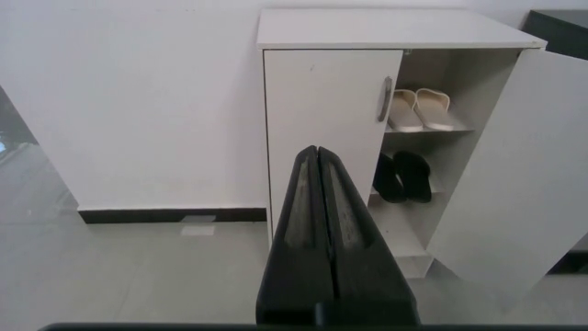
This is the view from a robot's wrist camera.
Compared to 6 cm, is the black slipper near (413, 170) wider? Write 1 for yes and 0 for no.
1

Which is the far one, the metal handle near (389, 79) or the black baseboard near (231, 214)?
Farther: the black baseboard

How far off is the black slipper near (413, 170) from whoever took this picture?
I'd estimate 0.845 m.

